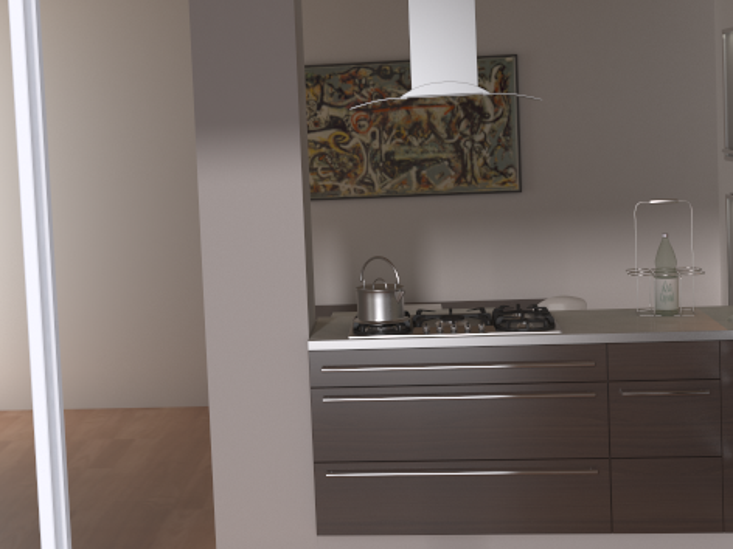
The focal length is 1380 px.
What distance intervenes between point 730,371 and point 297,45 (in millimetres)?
1997

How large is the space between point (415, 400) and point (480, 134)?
10.4 ft

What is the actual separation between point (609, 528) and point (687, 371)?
25.6 inches

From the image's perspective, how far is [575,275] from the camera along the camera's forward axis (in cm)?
819

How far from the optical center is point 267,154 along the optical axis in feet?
17.1

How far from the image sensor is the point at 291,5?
514 cm

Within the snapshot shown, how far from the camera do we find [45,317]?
186 cm

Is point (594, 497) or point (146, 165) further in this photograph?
point (146, 165)

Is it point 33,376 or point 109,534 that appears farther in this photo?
point 109,534

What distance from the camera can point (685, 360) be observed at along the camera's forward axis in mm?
5192

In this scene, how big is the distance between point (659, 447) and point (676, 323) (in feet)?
1.57

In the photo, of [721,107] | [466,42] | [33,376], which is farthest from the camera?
[721,107]

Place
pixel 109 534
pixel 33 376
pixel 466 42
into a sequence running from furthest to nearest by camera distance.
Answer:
1. pixel 109 534
2. pixel 466 42
3. pixel 33 376

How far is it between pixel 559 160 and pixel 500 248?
0.61 metres

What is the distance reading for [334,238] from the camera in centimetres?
821

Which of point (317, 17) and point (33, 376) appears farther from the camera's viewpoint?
point (317, 17)

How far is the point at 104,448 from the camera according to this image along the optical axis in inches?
290

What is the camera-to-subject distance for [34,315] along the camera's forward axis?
1836 millimetres

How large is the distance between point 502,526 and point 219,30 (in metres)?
2.15

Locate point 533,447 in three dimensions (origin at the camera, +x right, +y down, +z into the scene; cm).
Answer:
(61, 64, 525)

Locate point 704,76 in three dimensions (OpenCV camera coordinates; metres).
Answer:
(1.91, -1.13, 8.03)

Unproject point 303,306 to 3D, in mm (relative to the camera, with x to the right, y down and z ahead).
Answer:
(-242, 121, 5286)

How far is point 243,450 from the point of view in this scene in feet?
17.6
